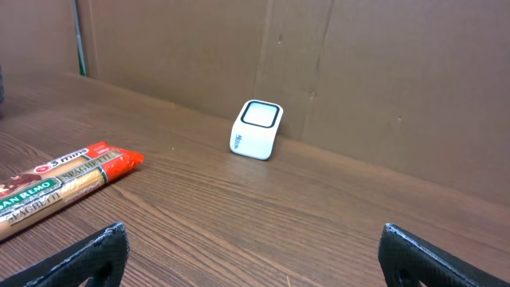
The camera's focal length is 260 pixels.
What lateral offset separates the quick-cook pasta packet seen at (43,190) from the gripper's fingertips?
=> Left 26.3 centimeters
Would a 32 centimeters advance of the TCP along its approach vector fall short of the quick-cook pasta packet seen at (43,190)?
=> Nope
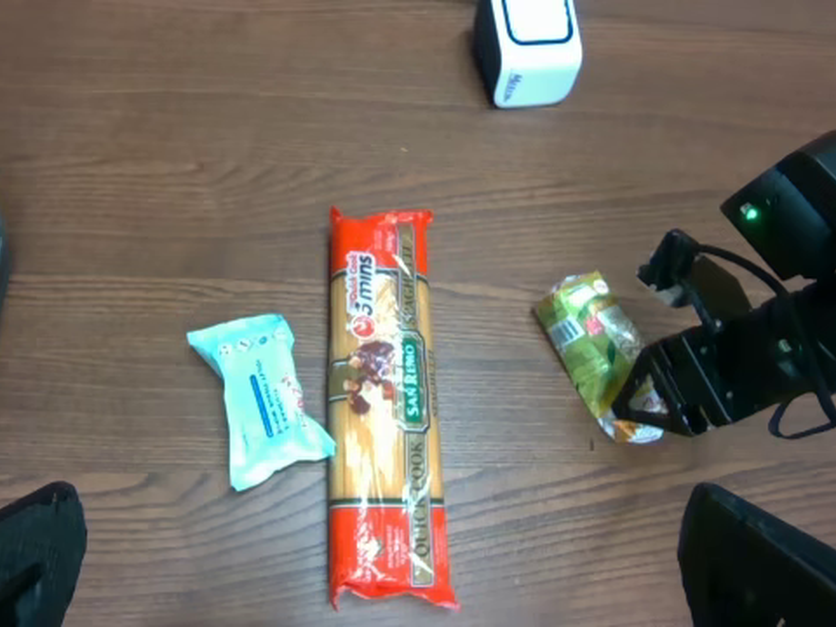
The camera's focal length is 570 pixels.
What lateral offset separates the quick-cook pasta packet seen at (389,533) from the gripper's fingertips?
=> Right 1.2 centimeters
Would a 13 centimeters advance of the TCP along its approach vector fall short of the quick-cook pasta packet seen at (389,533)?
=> Yep
